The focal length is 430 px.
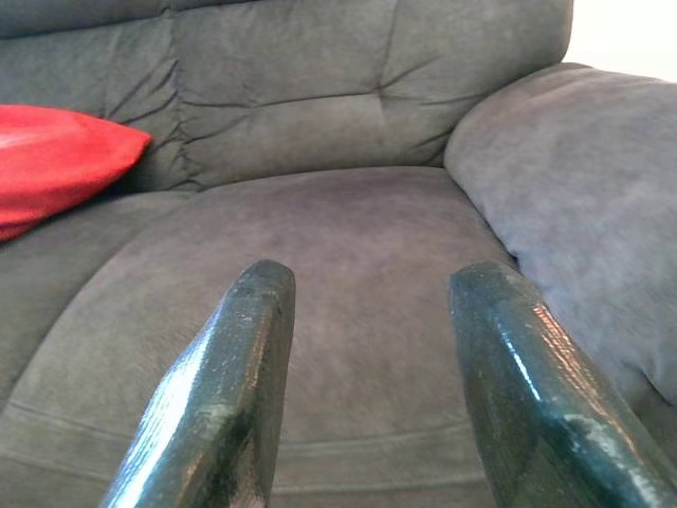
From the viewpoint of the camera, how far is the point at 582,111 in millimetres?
447

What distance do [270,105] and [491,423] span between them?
747 mm

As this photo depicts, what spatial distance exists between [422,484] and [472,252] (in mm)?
212

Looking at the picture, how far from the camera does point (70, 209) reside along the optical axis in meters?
0.66

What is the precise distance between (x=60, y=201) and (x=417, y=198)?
52.1 cm

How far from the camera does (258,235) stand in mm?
480

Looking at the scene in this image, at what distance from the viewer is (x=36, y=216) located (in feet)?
1.96

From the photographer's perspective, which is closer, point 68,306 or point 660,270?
point 660,270

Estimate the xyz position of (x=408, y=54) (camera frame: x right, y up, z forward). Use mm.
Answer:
(112, 325, 695)

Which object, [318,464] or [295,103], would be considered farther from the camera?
[295,103]

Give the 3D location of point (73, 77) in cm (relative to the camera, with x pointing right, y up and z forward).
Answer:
(-50.0, 32.8, 79.3)

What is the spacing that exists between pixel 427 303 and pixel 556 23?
583mm

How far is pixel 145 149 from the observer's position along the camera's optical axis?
2.599 ft

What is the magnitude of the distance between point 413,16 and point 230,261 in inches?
20.40

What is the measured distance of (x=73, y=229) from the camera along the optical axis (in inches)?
23.53

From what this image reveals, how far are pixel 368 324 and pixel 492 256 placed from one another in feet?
0.47

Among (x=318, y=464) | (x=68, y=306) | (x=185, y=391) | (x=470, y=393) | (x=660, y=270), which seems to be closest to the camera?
(x=185, y=391)

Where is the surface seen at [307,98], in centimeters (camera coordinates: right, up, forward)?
(-5.8, 26.4, 73.1)

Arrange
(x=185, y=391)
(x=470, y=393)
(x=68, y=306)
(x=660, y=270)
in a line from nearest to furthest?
(x=185, y=391) < (x=470, y=393) < (x=660, y=270) < (x=68, y=306)

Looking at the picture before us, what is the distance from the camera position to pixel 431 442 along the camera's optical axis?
0.31 metres

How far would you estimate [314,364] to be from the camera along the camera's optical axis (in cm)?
34.1

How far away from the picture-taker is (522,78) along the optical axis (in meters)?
0.69

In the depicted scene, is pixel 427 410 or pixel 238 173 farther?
pixel 238 173
